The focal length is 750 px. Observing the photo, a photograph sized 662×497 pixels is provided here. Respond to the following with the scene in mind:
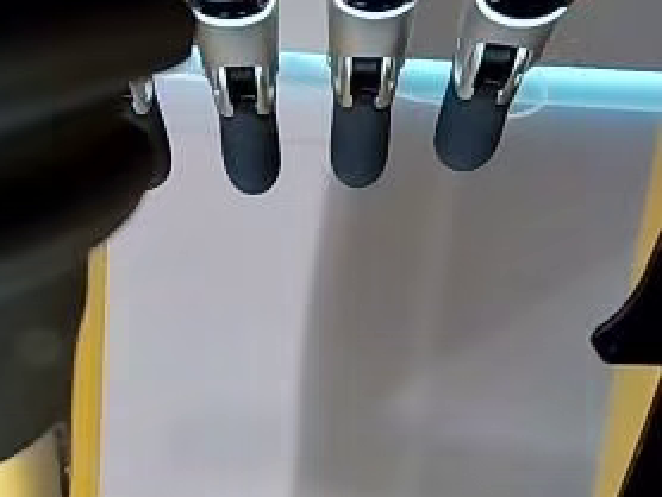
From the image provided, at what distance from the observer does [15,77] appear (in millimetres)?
58

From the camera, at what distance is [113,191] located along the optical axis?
70 mm

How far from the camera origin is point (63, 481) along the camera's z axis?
8.6 centimetres

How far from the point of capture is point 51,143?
6.4 cm

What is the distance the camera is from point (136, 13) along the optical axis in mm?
66

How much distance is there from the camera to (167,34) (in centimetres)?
7.0

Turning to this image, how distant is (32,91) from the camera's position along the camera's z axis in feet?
0.20

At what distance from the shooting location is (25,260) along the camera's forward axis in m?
0.06

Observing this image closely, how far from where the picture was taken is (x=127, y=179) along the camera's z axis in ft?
0.23
